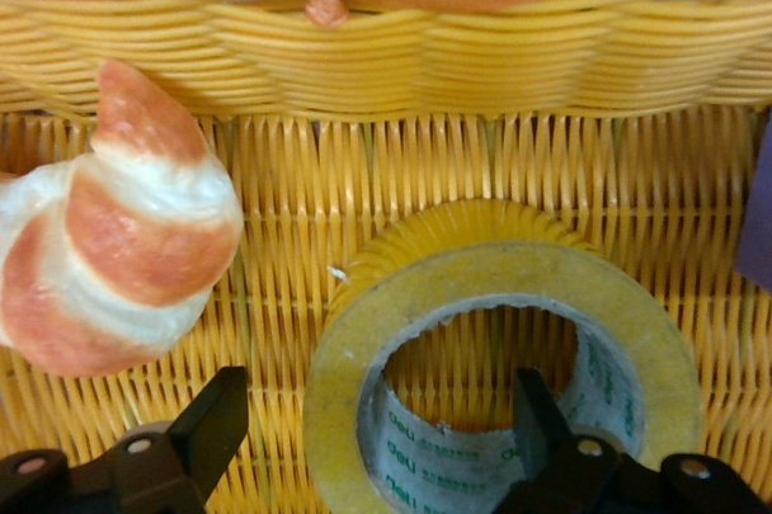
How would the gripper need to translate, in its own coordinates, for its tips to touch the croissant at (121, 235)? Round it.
6 cm left, 6 cm up, 4 cm back
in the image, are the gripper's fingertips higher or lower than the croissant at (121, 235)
lower
